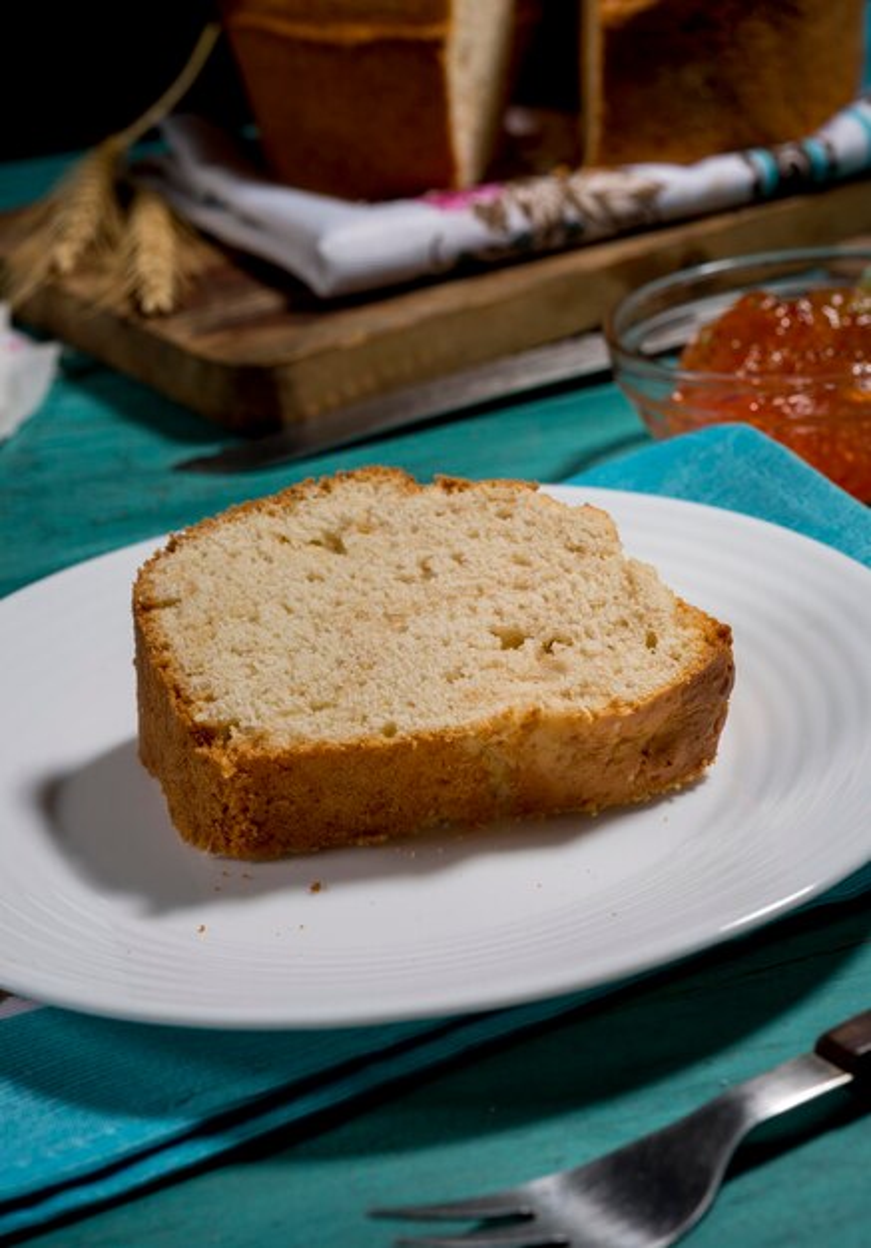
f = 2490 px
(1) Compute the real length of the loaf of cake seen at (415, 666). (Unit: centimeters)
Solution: I'd say 11.0cm.
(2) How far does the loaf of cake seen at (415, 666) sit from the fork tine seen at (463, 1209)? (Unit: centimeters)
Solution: Straight line: 12.2cm.
